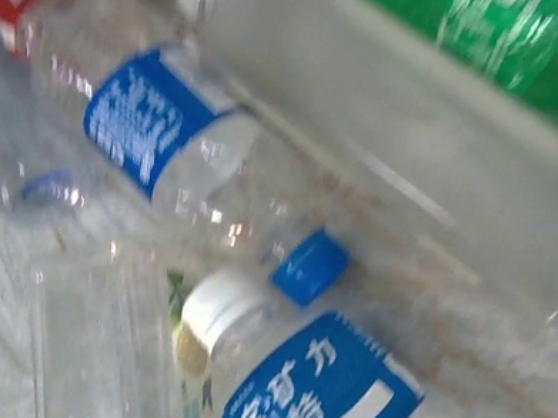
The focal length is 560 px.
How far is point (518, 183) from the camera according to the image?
17.3 cm

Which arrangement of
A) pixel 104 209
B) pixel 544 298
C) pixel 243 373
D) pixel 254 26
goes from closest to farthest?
pixel 544 298 < pixel 243 373 < pixel 254 26 < pixel 104 209

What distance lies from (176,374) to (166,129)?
0.096 meters

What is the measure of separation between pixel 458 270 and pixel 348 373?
0.073 meters

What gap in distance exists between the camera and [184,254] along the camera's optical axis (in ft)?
0.819

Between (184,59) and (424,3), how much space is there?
95 mm

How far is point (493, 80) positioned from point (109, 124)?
0.143 metres

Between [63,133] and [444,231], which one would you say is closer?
[444,231]

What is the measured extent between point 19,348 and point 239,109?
16.9cm

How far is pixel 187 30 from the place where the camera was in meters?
0.247

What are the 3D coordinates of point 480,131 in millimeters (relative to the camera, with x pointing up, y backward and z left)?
(26, -179, -66)

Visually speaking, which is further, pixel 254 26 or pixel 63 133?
pixel 63 133

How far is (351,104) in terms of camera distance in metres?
0.197

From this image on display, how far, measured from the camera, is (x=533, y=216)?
16.9 cm

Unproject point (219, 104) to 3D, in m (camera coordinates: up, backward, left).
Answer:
(0.039, -0.219, 0.022)

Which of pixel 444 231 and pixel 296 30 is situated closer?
pixel 444 231

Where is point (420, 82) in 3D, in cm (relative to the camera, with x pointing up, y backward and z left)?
(4.3, -18.8, -4.8)

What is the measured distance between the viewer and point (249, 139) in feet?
0.707

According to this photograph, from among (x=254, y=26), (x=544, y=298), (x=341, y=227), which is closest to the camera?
(x=544, y=298)

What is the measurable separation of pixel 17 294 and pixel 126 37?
14.6 centimetres

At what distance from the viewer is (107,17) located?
235mm

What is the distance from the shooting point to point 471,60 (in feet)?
0.633

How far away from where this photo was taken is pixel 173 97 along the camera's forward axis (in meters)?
0.217
